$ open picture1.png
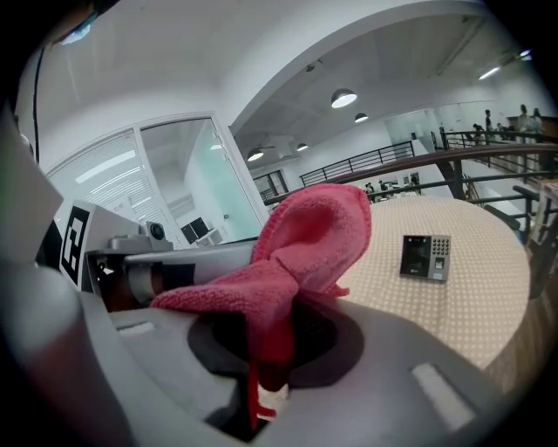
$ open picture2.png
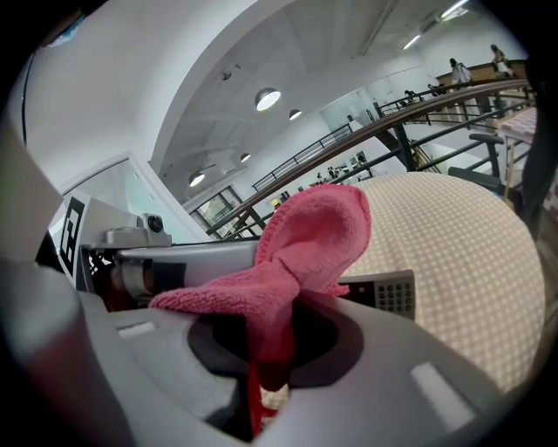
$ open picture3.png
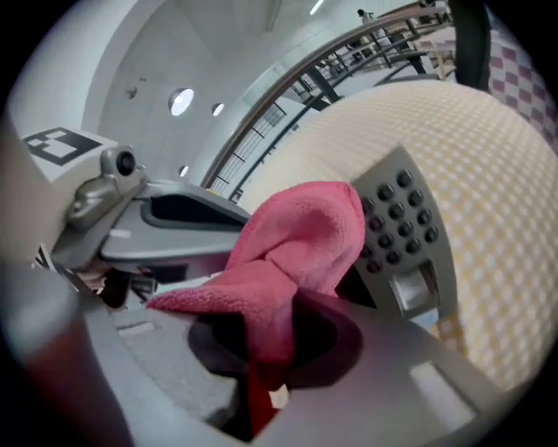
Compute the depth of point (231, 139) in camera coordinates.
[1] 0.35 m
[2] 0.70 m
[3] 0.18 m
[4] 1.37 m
[2] 0.70 m
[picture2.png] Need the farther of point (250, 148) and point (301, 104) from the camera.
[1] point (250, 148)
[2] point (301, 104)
[1] point (250, 148)
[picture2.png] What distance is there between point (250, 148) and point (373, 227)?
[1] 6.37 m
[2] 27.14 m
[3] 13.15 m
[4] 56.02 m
[1] 6.37 m
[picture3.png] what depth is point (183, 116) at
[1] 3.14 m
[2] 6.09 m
[1] 3.14 m
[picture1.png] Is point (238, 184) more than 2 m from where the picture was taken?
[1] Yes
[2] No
[2] No
